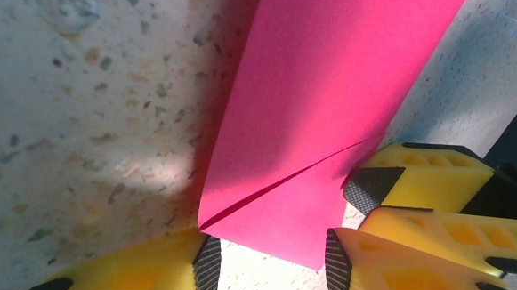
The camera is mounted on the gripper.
**Question:** What forward distance along the gripper's axis separates the fingertips from the paper at (339,63)? I need it in cm. A rough figure will do. Digits only.
**Answer:** 2

**Question:** What's the gripper-frame vertical offset between the gripper's line and the paper at (339,63)? I need it in cm. A rough figure will do. Digits only. Use signs: + is down.
**Answer:** -4

